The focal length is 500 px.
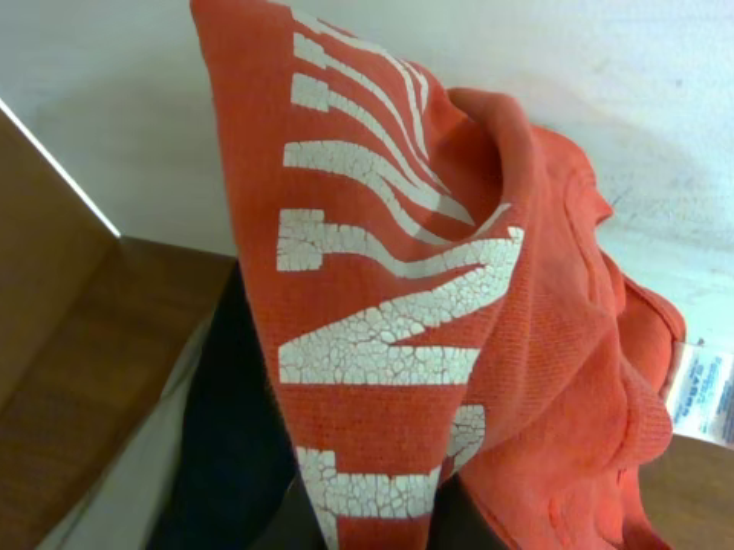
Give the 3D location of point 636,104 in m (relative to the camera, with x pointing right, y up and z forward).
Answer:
(0.119, 0.075, 0.214)

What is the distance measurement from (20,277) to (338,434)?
43.4cm

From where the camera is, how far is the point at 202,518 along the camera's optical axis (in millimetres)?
297

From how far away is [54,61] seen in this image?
313mm

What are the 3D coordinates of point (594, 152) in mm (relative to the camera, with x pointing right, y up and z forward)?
(113, 61, 241)

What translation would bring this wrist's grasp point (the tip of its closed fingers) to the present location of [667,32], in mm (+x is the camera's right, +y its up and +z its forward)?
(113, 127, 91)

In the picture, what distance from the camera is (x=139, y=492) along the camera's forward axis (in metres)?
0.315

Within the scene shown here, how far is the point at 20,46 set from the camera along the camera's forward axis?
1.020 ft

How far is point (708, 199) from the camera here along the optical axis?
0.243 meters

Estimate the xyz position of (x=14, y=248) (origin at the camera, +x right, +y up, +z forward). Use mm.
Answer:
(-279, 21, 399)

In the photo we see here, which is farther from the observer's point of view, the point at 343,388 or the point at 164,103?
the point at 164,103

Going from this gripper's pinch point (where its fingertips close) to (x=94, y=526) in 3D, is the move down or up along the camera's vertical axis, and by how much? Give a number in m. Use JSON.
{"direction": "down", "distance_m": 0.125}

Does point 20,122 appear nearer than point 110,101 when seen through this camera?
No

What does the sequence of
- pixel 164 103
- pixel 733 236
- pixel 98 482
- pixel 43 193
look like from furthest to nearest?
pixel 43 193 → pixel 98 482 → pixel 164 103 → pixel 733 236

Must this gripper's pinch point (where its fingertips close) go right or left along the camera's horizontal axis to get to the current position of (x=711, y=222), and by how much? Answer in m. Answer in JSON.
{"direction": "right", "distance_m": 0.180}

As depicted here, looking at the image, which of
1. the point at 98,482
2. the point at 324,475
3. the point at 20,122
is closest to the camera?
the point at 324,475

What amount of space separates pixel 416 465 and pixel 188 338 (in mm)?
373

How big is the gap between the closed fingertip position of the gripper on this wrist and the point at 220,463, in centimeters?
24.9

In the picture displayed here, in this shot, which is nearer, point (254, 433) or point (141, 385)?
point (254, 433)

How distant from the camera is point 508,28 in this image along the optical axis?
20.4cm

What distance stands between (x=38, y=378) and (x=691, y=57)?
0.485 m

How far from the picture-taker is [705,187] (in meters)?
0.237

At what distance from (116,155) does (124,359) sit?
162 millimetres

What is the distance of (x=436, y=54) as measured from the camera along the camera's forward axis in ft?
0.737

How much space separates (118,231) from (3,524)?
0.834 ft

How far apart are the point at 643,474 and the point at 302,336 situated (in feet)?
1.082

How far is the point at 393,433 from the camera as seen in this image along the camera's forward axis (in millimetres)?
69
